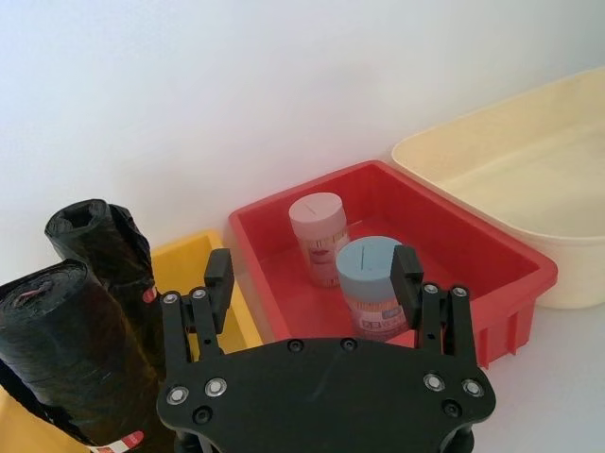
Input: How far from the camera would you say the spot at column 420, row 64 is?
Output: 0.414m
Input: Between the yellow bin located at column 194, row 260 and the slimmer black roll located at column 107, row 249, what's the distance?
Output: 0.142m
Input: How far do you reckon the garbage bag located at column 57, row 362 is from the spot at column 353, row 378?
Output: 0.136m
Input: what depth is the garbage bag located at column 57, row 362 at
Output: 0.161m
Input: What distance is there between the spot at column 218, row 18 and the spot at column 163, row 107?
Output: 0.092m
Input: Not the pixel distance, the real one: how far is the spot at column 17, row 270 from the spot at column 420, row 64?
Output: 0.463m
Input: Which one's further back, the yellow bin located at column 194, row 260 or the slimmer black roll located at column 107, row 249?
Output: the yellow bin
